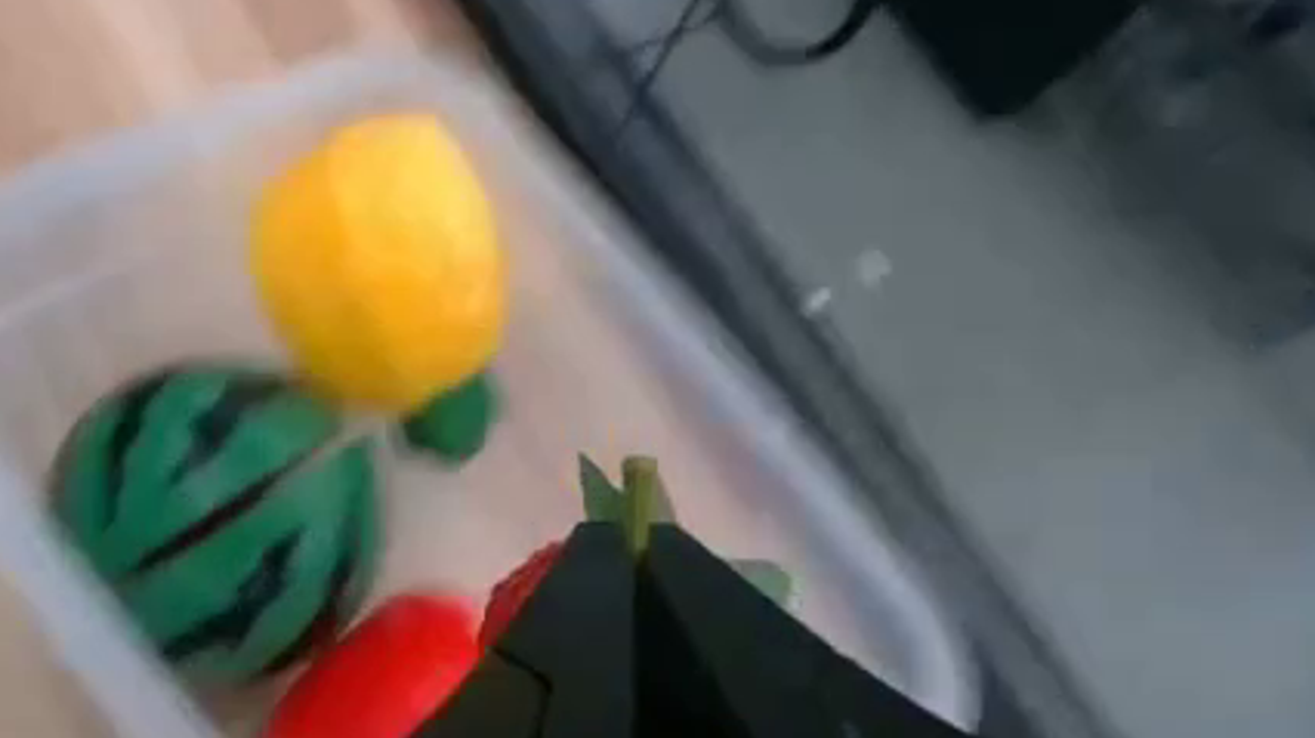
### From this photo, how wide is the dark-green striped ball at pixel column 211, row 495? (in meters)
About 0.050 meters, judging by the image.

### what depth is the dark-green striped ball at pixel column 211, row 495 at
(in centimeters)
17.6 centimeters.

